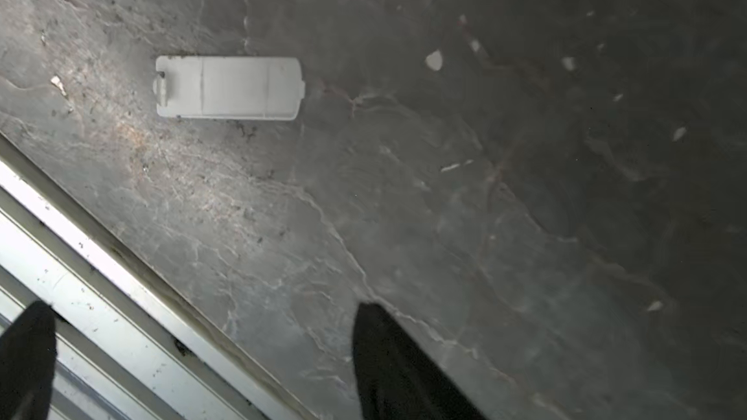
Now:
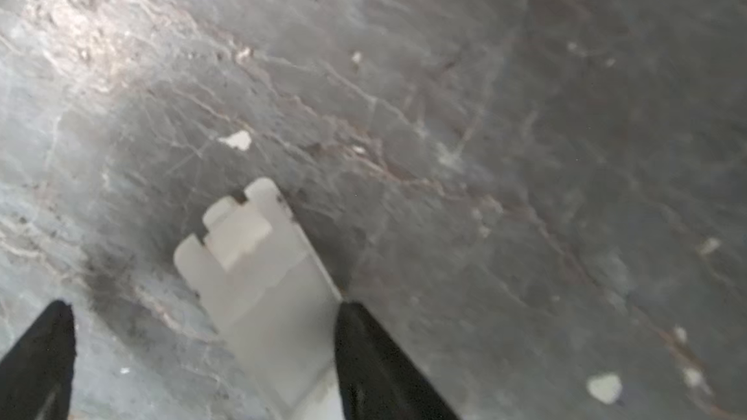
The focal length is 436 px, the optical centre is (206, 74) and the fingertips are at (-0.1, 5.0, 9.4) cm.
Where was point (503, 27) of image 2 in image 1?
out of view
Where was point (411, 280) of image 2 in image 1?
[326, 7]
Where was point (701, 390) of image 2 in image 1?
[481, 53]
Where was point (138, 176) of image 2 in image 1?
out of view
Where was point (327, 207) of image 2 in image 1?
out of view
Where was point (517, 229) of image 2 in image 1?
out of view
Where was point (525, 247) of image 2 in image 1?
out of view
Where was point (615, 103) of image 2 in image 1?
out of view
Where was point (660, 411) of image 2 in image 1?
[464, 70]
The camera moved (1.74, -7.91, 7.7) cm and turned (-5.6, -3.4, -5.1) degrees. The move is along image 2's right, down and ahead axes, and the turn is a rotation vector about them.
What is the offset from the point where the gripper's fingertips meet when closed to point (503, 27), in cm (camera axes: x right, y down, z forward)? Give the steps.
In image 1: out of view, so can't triangulate
Depth by eye: about 7.8 cm
Right of the camera = (x - centre x) * depth / focal length = (503 - 206) * 7.8 / 436 = 5.3 cm
Down from the camera = (y - centre y) * depth / focal length = (27 - 74) * 7.8 / 436 = -0.8 cm
Offset = (right, down, depth) - fingertips = (5.3, -0.8, 7.8) - (-0.1, 5.0, 9.4) = (5.4, -5.8, -1.6) cm
Between the fingers? no
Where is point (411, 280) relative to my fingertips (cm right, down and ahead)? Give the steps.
In image 1: (326, 7)
Lens distortion: small
Without the rotation = (326, 7) rotated by (5.6, 3.4, 5.1) degrees = (365, -26)
Shift in y = -26 - 280 = -306 px
Pixels from centre = -26 - 74 = -100 px
Depth = (focal length * move down - pixels from centre * move ahead) / shift = (436 * (-7.91) - (-100) * 7.7) / (-306) = (-3448.76 - (-770)) / (-306) = -2678.76 / (-306) = 8.8 cm
Right of the camera: about 4.1 cm
Down from the camera: about 3.9 cm
Offset = (right, down, depth) - fingertips = (4.1, 3.9, 8.8) - (-0.1, 5.0, 9.4) = (4.2, -1.1, -0.6) cm
Between the fingers? maybe
